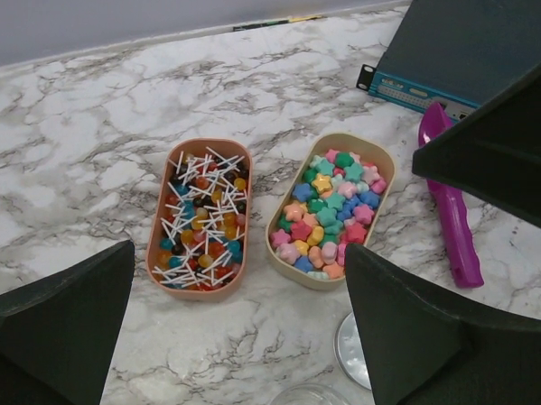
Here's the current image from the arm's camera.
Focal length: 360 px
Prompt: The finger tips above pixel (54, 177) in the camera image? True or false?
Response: False

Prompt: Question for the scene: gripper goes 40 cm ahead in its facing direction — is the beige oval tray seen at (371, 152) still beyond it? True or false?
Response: False

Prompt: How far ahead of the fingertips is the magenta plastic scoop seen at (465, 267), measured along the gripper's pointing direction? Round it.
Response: 11 cm

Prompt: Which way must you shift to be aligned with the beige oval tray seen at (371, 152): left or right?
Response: Right

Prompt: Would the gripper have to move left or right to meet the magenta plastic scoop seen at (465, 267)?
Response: Right

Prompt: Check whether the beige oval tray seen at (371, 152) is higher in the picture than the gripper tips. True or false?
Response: True

